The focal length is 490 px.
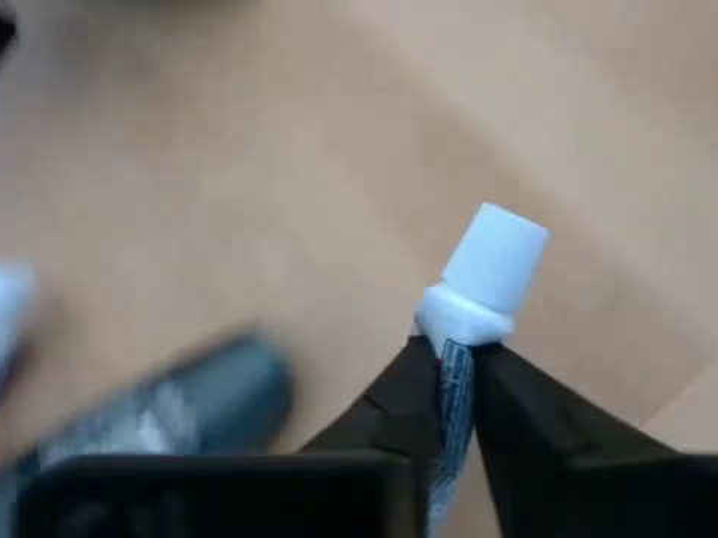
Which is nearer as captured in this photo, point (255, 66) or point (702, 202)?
point (702, 202)

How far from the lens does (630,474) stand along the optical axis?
0.043 m

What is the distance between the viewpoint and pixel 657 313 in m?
0.121

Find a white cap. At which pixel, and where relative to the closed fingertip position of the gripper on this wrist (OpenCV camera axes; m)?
[497,250], offset (0.008, -0.023, -0.010)

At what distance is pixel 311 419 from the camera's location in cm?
13.3

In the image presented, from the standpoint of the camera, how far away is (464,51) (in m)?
0.167

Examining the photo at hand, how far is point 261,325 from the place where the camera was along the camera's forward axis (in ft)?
0.481

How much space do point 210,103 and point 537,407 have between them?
165 millimetres

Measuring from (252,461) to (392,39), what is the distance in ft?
0.565

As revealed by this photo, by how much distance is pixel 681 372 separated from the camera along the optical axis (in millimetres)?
114

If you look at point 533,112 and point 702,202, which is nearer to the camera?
point 702,202

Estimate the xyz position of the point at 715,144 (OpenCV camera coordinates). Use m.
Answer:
(0.104, -0.037, 0.133)

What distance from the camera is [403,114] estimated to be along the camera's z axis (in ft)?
0.536

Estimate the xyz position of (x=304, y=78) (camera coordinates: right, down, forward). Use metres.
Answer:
(-0.019, -0.069, 0.180)

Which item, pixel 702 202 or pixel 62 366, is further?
pixel 62 366

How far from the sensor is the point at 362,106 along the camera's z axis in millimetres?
169

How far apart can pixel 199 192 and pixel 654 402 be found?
15.2 cm
